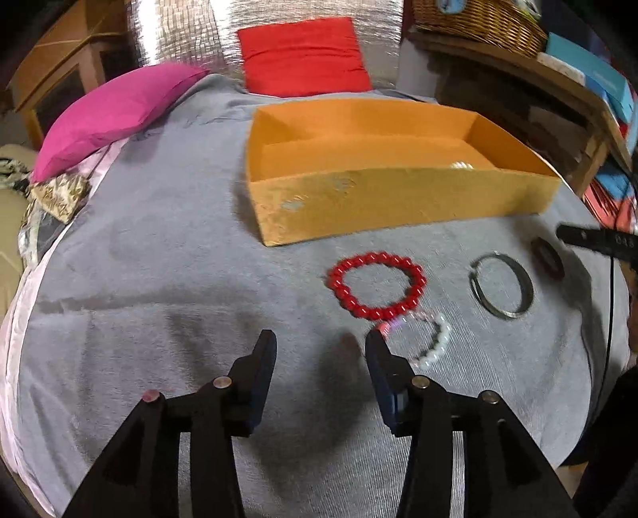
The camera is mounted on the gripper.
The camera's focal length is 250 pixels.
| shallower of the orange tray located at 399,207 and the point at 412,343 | The point at 412,343. |
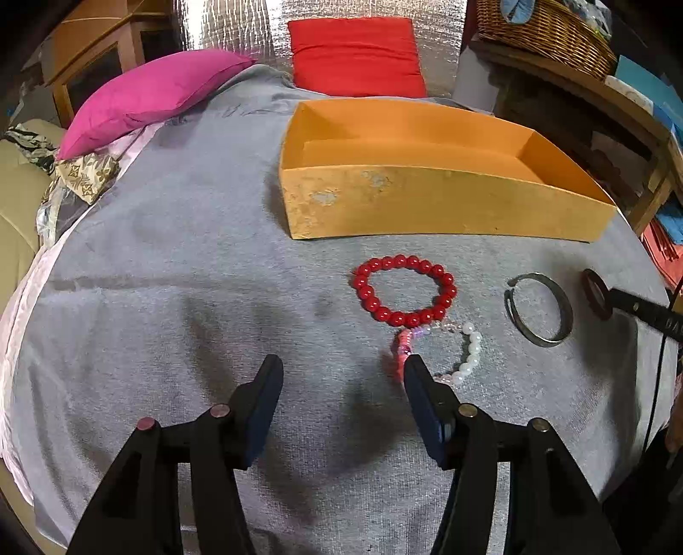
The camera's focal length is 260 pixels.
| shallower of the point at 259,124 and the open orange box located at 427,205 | The open orange box located at 427,205. |
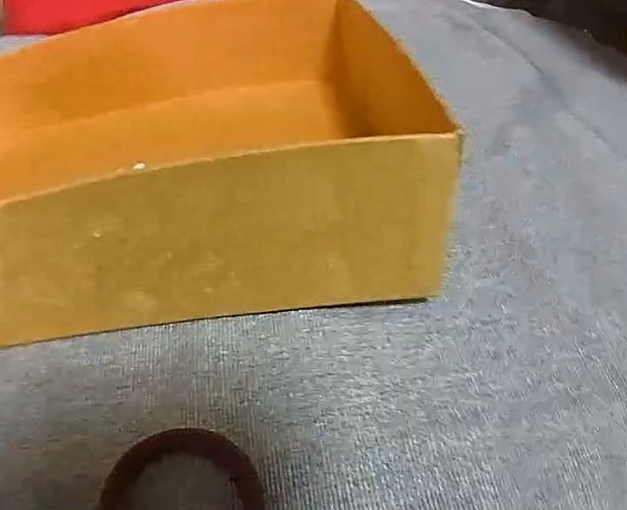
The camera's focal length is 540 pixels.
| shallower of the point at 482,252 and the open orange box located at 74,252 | The open orange box located at 74,252. |
